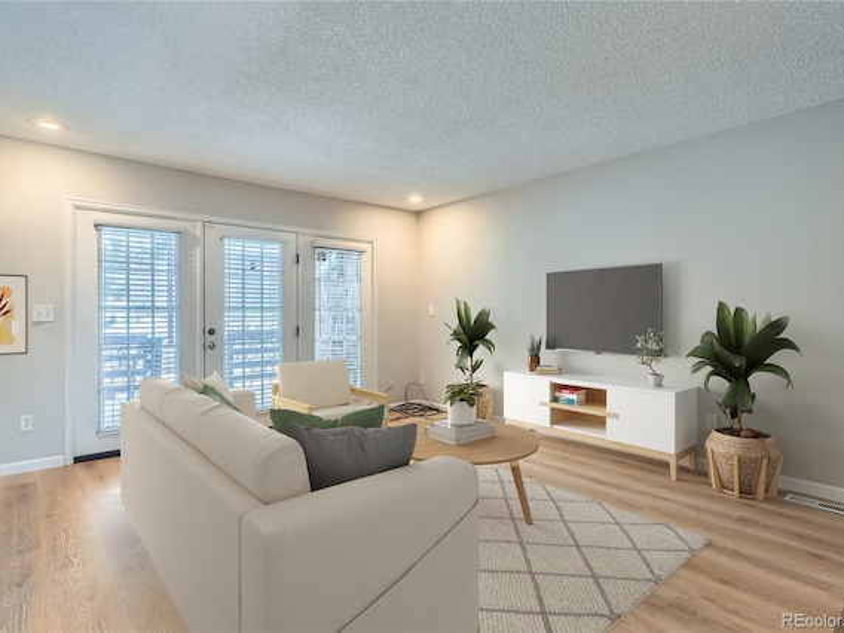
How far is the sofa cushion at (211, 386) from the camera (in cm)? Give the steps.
Edges: (181, 378), (232, 399)
Real size ≈ 31.4 cm
Apparent size = sqrt((232 - 181)^2 + (399 - 378)^2) = 55 px
Focal length ≈ 480 px
Distance = focal length * real size / apparent size = 480 * 31.4 / 55 = 274.0 cm
